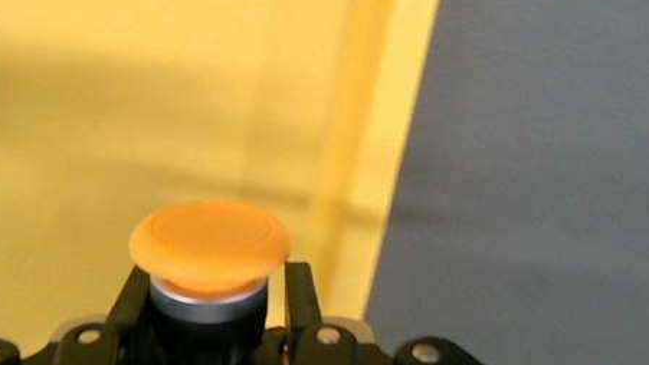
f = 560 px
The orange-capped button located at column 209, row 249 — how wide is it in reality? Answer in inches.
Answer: 1.5 inches
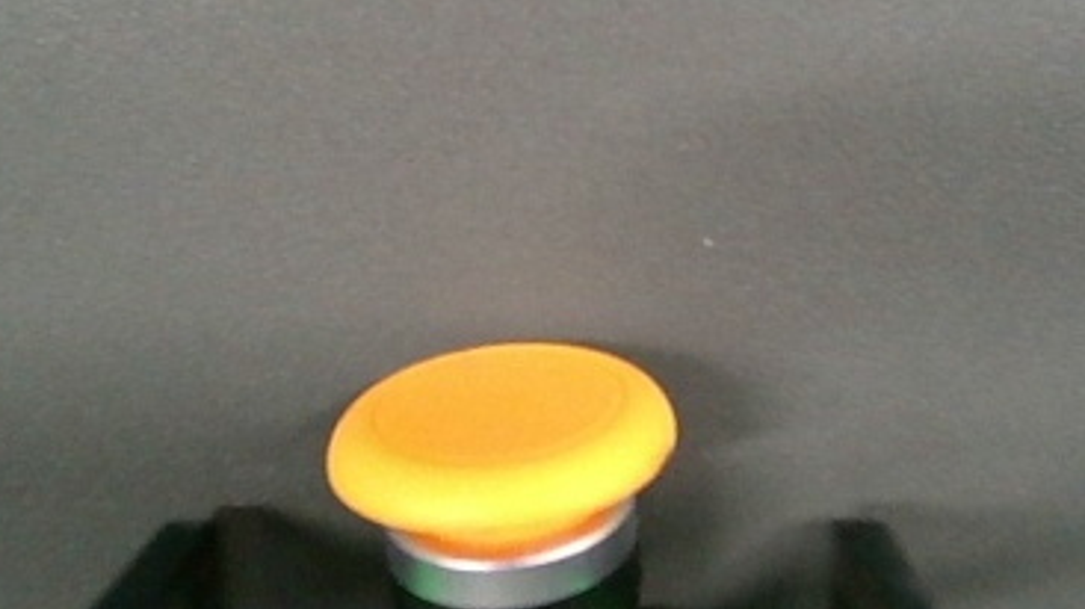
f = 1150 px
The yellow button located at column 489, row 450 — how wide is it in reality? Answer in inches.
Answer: 1.5 inches
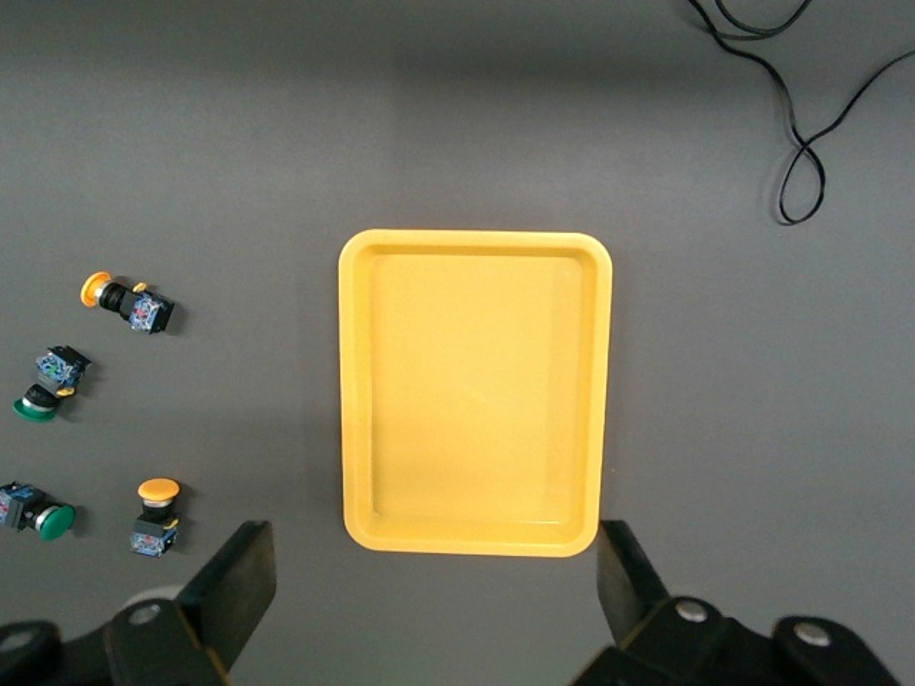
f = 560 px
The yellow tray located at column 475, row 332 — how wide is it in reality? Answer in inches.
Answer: 10.3 inches
